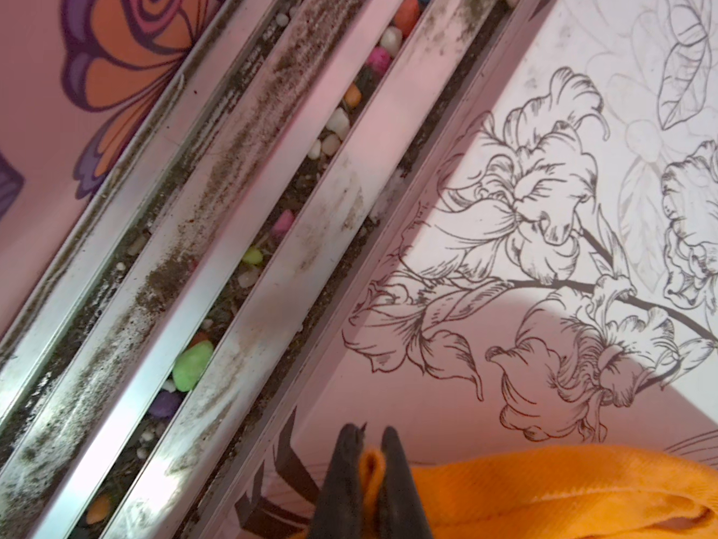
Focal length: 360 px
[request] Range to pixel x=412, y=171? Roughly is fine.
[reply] 14 cm
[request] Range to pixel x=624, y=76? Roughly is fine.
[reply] 13 cm
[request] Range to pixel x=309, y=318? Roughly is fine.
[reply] 14 cm
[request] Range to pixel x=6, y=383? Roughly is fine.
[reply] 14 cm
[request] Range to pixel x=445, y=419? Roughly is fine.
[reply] 14 cm
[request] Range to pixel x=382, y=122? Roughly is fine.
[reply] 13 cm
